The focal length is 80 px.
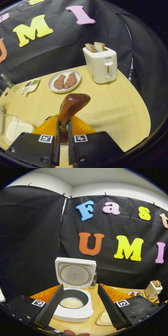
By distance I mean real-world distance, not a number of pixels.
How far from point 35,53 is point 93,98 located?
2.046 ft

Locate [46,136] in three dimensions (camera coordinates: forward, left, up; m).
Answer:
(0.054, 0.035, -0.065)

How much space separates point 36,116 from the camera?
261mm

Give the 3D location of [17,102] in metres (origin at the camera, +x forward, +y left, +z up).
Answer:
(0.347, 0.443, -0.143)

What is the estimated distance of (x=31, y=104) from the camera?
321 mm

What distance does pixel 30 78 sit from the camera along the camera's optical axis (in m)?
0.634

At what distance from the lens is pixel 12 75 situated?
21.27 inches

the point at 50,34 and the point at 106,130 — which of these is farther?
the point at 50,34

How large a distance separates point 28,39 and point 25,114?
682mm

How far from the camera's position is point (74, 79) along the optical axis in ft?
1.361

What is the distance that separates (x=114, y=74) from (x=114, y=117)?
207 millimetres

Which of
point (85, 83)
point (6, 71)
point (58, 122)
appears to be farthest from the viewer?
point (6, 71)

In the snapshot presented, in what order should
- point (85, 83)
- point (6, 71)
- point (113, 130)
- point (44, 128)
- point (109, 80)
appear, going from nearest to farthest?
point (44, 128)
point (113, 130)
point (109, 80)
point (85, 83)
point (6, 71)

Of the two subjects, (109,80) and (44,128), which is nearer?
(44,128)

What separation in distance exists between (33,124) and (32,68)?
0.591 meters

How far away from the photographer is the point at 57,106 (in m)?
0.303

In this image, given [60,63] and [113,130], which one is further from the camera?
[60,63]

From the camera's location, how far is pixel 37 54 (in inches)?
20.24

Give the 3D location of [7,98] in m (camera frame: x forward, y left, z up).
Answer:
(0.389, 0.672, -0.147)

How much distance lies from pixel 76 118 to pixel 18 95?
0.555 m

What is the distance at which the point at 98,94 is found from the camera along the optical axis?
324 mm

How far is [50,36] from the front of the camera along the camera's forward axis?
1.471ft

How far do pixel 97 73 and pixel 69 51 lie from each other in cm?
39.3
